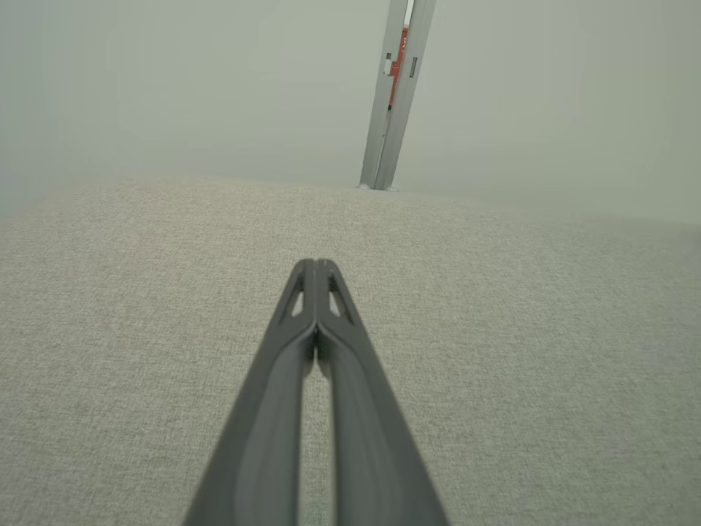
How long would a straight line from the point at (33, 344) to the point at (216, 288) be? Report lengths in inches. Estimated: 4.8 in.
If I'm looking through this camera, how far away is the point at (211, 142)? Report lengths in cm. Estimated at 70.1 cm.
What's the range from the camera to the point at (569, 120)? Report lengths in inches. About 30.5 in.
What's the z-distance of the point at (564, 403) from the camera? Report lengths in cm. Estimated at 23.4 cm.
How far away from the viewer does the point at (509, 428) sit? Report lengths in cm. I'd say 21.5 cm.
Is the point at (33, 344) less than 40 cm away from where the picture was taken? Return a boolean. true
